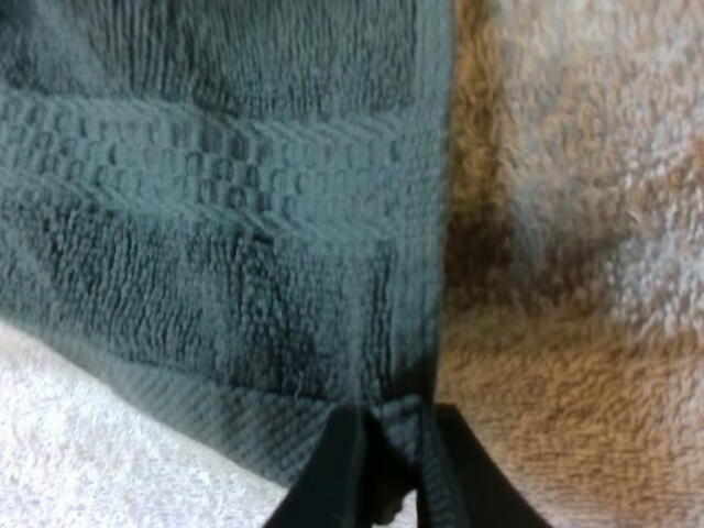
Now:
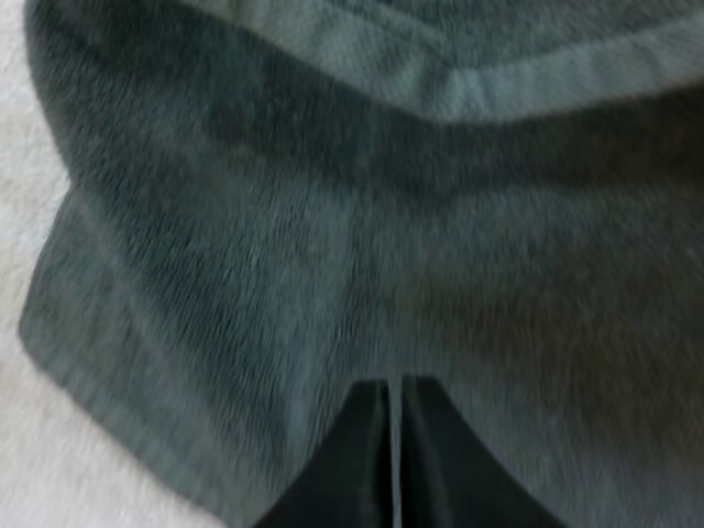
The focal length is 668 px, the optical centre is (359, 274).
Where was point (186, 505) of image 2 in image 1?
out of view
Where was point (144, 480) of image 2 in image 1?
out of view
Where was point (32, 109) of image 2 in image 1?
out of view
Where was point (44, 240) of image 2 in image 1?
out of view
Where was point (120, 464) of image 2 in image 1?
out of view
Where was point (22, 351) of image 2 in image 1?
out of view
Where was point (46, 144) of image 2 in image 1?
out of view
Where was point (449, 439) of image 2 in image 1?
on the gripper
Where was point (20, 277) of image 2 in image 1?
out of view
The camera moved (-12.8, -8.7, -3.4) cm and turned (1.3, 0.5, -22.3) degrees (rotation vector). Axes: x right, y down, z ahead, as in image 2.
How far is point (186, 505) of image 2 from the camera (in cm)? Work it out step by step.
Same point in image 1: out of view, so can't triangulate
Depth ≈ 28.4 cm
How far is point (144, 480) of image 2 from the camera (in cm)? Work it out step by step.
Same point in image 1: out of view, so can't triangulate
Depth ≈ 29.2 cm
